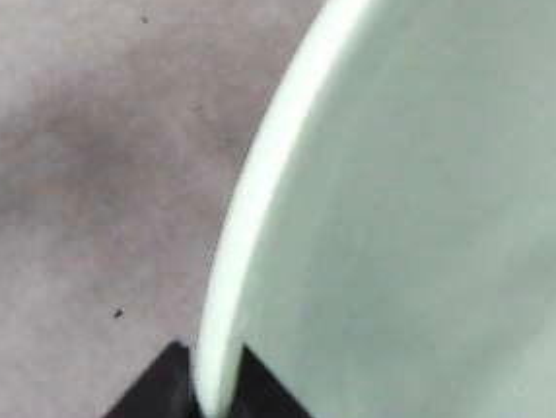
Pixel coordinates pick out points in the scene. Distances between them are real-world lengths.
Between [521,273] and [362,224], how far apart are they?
0.040 meters

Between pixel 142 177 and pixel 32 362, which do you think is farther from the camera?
pixel 142 177

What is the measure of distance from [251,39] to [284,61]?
0.025m

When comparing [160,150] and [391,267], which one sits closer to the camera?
[391,267]

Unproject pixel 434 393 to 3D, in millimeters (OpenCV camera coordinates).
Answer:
(27, 33, 161)

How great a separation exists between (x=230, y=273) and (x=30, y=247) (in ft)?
1.255

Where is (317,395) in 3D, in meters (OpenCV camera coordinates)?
(0.006, 0.030, 0.143)

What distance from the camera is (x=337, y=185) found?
130 millimetres

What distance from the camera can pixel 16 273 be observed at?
45.9 cm

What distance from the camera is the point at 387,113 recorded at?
5.15 inches

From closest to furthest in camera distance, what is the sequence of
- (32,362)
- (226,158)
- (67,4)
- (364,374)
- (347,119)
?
(347,119) → (364,374) → (32,362) → (226,158) → (67,4)

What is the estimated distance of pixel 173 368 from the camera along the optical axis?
0.364 ft

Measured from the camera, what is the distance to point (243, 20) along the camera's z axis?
0.501 m

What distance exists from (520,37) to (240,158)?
0.334m

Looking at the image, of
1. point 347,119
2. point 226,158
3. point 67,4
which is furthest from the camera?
point 67,4

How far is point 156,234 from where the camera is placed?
0.458 m

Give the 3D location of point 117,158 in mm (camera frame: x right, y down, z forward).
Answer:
(-88, -28, 478)

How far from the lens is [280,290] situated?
5.14 inches

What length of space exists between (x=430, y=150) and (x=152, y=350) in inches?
12.52

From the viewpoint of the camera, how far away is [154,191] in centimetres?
46.8

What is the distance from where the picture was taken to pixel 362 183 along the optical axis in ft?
0.438

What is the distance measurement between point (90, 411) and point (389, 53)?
0.343m

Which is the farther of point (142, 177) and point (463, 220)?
point (142, 177)
